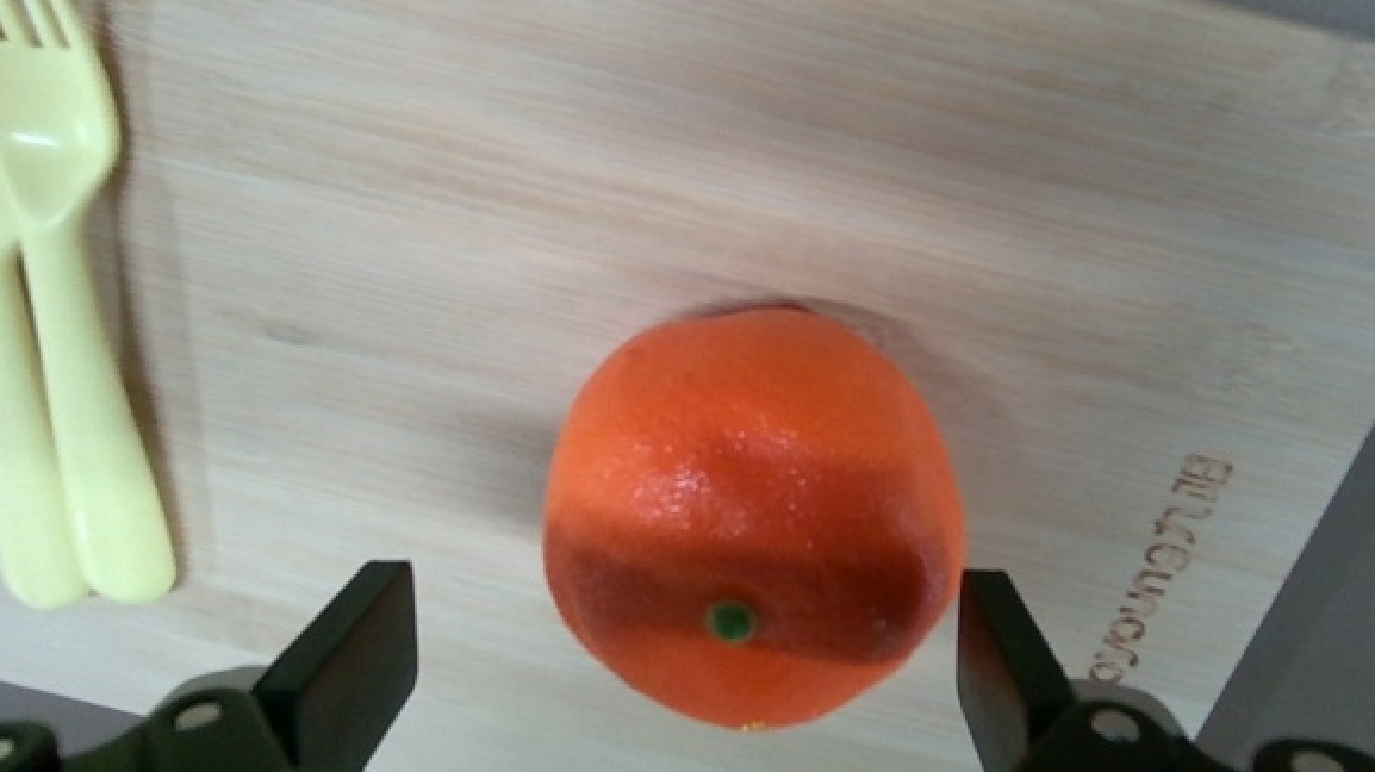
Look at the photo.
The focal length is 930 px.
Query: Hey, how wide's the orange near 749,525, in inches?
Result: Maybe 2.9 in.
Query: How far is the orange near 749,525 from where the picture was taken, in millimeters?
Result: The depth is 144 mm.
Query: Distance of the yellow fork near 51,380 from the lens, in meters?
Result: Roughly 0.201 m.
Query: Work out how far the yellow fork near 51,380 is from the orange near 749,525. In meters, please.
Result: I'd say 0.164 m.
